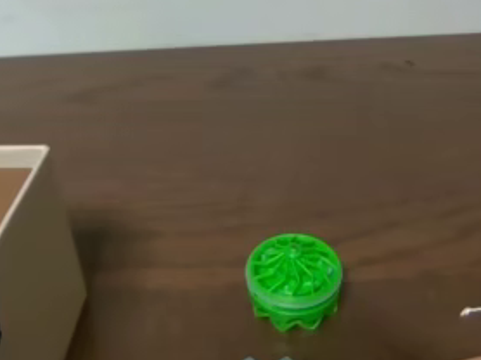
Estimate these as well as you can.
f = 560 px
(1) Edge to edge, how wide is the green ribbed disc?
Solution: The breadth of the green ribbed disc is about 4.7 centimeters.
